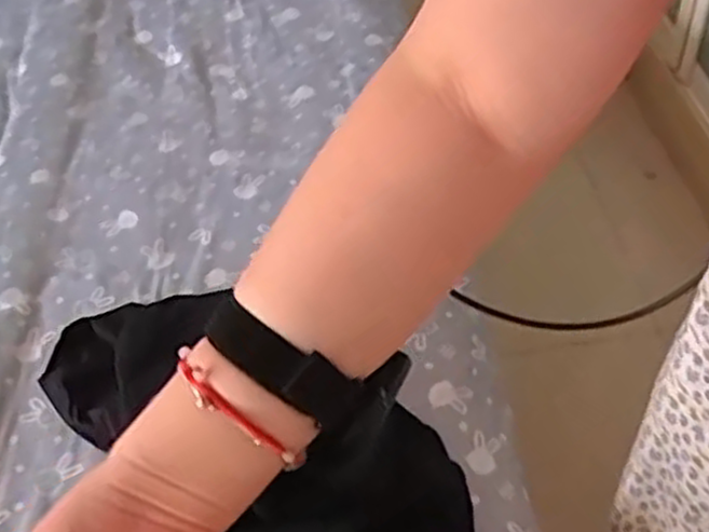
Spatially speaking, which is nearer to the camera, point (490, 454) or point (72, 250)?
point (490, 454)

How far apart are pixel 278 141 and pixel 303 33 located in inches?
10.51

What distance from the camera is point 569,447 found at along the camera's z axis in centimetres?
131.6

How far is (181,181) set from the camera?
42.03 inches

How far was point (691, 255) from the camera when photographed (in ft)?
5.985

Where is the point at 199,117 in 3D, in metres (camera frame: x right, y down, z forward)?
(-0.220, -0.212, 1.177)

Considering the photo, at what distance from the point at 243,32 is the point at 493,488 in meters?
0.868

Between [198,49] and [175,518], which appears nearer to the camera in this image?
[175,518]

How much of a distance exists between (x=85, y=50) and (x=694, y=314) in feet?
3.565

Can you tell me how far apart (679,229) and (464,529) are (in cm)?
132.5

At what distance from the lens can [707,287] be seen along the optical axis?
0.531m

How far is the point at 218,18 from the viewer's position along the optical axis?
4.459 feet

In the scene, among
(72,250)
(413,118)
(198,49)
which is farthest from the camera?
(198,49)

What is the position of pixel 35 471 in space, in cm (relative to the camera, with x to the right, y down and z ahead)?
(-30.4, 19.5, 79.9)

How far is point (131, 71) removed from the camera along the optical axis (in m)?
1.267

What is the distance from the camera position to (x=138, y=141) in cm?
112.5

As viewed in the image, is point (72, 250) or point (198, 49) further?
point (198, 49)

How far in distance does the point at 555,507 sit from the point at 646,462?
673 mm

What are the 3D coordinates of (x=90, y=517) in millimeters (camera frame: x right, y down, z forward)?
(-109, 104, 346)

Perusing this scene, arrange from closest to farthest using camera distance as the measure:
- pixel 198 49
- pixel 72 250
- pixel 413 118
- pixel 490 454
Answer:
pixel 413 118, pixel 490 454, pixel 72 250, pixel 198 49

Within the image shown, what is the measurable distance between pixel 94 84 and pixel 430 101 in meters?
1.044

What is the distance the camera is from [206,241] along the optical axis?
38.94 inches

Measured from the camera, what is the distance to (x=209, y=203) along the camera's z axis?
1.037 m
